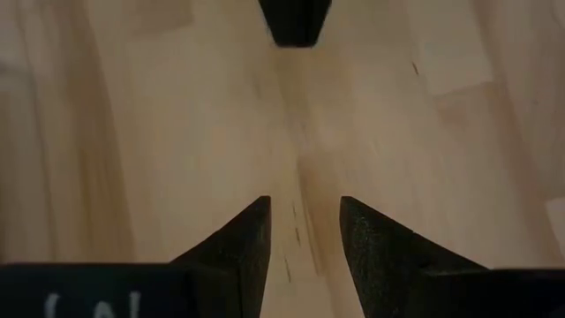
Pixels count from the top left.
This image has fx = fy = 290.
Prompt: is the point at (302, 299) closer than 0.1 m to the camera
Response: No

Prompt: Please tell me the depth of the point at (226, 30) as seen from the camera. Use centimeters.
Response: 18.4 cm

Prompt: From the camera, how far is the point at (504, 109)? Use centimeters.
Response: 17.6 cm

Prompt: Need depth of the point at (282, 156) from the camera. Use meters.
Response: 0.175 m

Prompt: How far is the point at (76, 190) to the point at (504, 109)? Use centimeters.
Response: 27.0 cm

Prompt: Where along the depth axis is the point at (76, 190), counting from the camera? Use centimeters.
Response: 17.4 cm

